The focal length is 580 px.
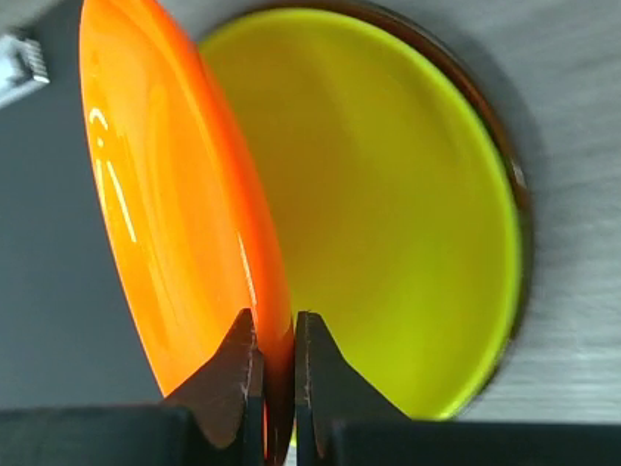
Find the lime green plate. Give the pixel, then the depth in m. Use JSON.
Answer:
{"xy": [397, 210], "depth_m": 0.175}

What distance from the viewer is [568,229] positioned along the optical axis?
17.1cm

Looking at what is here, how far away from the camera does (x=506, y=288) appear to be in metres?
0.163

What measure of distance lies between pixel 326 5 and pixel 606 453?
0.175m

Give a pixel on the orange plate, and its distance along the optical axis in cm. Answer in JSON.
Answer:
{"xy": [161, 195], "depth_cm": 20.6}

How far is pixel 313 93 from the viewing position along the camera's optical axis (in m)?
0.179

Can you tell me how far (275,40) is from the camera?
0.179m

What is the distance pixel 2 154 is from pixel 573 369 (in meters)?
0.300

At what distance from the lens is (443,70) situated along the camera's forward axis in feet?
0.533

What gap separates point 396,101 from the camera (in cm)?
16.6

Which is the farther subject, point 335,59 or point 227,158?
point 335,59

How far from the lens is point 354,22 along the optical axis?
0.164 m

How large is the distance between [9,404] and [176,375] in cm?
22.2

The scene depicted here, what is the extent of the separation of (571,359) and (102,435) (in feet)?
0.563

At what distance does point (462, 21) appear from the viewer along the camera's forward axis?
175 millimetres

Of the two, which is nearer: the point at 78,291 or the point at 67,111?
the point at 67,111

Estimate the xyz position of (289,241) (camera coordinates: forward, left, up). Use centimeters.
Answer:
(19.9, 0.7, -0.3)

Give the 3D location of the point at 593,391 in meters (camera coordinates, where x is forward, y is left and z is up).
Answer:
(0.175, -0.086, -0.048)
